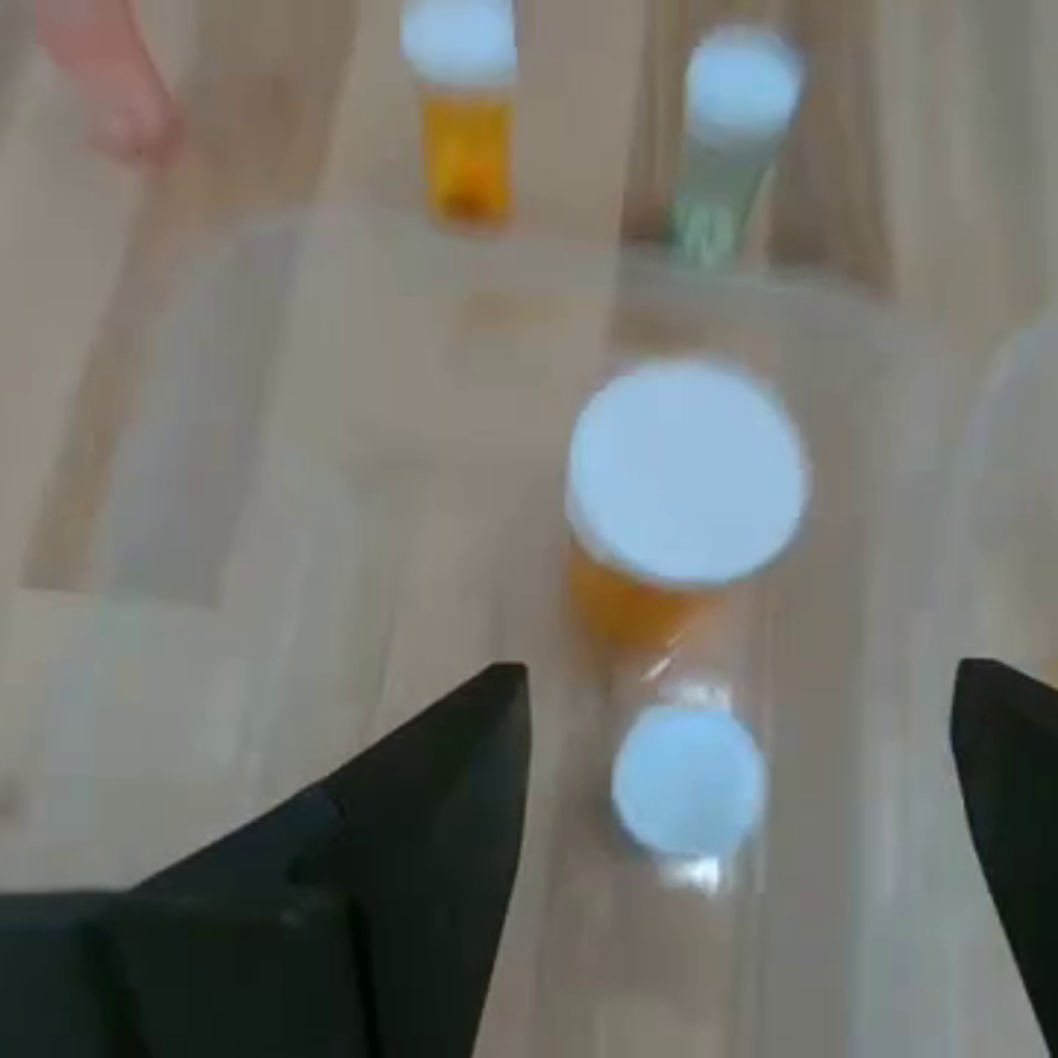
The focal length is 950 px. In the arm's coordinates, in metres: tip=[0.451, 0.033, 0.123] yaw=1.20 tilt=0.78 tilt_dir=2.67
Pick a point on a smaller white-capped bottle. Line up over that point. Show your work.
Smaller white-capped bottle: at (689, 780)
Going straight down, the gripper lands at: (645, 774)
Offset right in the picture ~ 0.008 m
Offset up in the picture ~ -0.001 m
Picture right, in the arm's axes = (cos(yaw), sin(yaw)) = (cos(1.20), sin(1.20)) = (0.362, 0.932)
Picture up, in the arm's axes = (-sin(yaw), cos(yaw)) = (-0.932, 0.362)
Move = offset right * picture right + offset up * picture up = 0.008 * (0.362, 0.932) + (-0.001) * (-0.932, 0.362) = (0.004, 0.007) m
Target = tip + move = (0.451, 0.033) + (0.004, 0.007) = (0.455, 0.040) m
Distance to move = sqrt(0.004**2 + 0.007**2) = 0.008 m
Lined up before the move (within 0.02 m)? 0.008 < 0.02, so yes
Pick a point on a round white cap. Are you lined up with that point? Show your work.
Round white cap: at (683, 504)
Going straight down, the gripper lands at: (645, 774)
Offset right in the picture ~ 0.007 m
Offset up in the picture ~ 0.047 m
Picture right, in the arm's axes = (cos(yaw), sin(yaw)) = (cos(1.20), sin(1.20)) = (0.362, 0.932)
Picture up, in the arm's axes = (-sin(yaw), cos(yaw)) = (-0.932, 0.362)
Move = offset right * picture right + offset up * picture up = 0.007 * (0.362, 0.932) + 0.047 * (-0.932, 0.362) = (-0.041, 0.024) m
Target = tip + move = (0.451, 0.033) + (-0.041, 0.024) = (0.410, 0.057) m
Distance to move = sqrt((-0.041)**2 + 0.024**2) = 0.048 m
Lined up (within 0.02 m)? 0.048 >= 0.02, so no
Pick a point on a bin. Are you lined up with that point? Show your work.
Bin: at (906, 383)
Going straight down, the gripper lands at: (645, 774)
Offset right in the picture ~ 0.083 m
Offset up in the picture ~ 0.119 m
Picture right, in the arm's axes = (cos(yaw), sin(yaw)) = (cos(1.20), sin(1.20)) = (0.362, 0.932)
Picture up, in the arm's axes = (-sin(yaw), cos(yaw)) = (-0.932, 0.362)
Move = offset right * picture right + offset up * picture up = 0.083 * (0.362, 0.932) + 0.119 * (-0.932, 0.362) = (-0.081, 0.120) m
Target = tip + move = (0.451, 0.033) + (-0.081, 0.120) = (0.370, 0.153) m
Distance to move = sqrt((-0.081)**2 + 0.120**2) = 0.145 m
Lined up (within 0.02 m)? 0.145 >= 0.02, so no
